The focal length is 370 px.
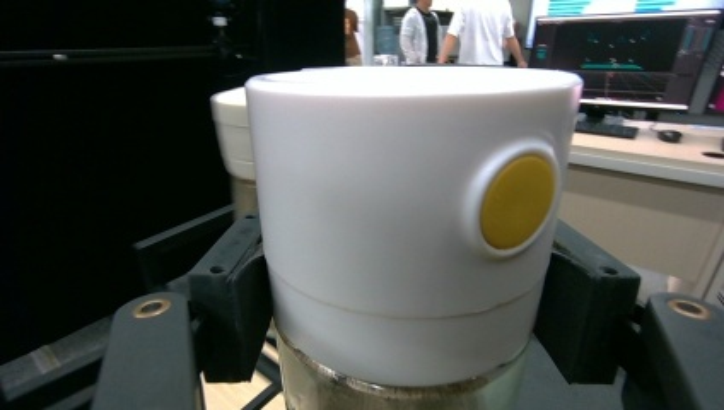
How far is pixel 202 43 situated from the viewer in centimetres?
133.7

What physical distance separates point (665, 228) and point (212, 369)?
157.1cm

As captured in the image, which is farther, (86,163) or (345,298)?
(86,163)

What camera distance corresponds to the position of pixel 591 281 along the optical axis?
0.232ft

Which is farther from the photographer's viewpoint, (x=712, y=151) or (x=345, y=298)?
(x=712, y=151)

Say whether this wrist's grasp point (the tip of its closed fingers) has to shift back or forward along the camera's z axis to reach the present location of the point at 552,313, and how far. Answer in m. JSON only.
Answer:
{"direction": "back", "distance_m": 0.030}

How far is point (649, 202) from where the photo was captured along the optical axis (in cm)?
123.4

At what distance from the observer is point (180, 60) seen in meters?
1.313

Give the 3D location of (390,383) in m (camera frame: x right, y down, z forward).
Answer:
(0.005, 0.033, 0.068)

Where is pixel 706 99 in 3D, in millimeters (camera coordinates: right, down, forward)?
(1305, -397, 1398)

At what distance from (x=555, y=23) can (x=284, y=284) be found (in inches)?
74.81

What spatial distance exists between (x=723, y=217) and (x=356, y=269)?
1.575m

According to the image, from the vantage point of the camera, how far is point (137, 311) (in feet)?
0.220

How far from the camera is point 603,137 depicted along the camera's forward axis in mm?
1376

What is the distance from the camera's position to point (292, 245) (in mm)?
65

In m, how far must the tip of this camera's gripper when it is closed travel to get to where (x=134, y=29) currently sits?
1.402

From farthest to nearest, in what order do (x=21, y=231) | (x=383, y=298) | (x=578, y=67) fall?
(x=578, y=67)
(x=21, y=231)
(x=383, y=298)

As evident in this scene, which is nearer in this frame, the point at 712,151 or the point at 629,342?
the point at 629,342

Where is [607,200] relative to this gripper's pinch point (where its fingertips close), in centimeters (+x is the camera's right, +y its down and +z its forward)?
(85.5, -2.1, 118.5)

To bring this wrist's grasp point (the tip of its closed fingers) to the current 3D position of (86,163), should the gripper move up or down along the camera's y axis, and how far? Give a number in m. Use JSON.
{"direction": "up", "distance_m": 0.140}

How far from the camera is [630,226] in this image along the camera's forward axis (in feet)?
4.225

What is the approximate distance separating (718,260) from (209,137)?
1854mm

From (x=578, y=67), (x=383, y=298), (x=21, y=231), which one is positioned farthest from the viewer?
(x=578, y=67)

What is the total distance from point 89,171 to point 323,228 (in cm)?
144.3

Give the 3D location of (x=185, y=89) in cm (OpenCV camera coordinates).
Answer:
(-64.9, -42.4, 136.3)

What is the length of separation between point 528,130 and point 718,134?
1946 millimetres

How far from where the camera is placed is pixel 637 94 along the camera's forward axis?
146.9 centimetres
